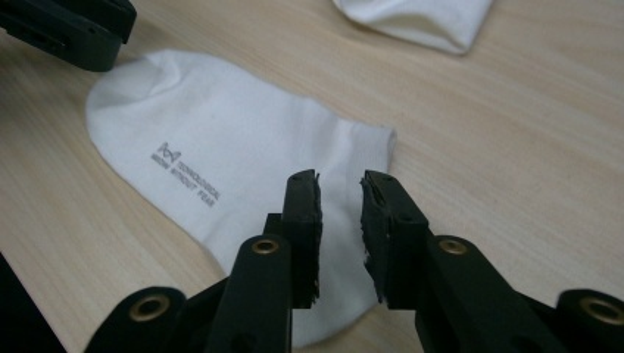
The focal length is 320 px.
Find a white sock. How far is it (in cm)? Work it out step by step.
Location: (205, 136)
Edge pixels: (192, 237), (320, 106)
Span in pixels = √((320 - 192)² + (237 - 106)²) = 183 px
True span ≈ 8.1 cm
Depth = focal length × true span / span in pixels = 320 × 8.1 / 183 = 14.2 cm
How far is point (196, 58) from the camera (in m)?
0.176
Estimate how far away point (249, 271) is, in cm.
6.2
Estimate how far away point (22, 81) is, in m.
0.189
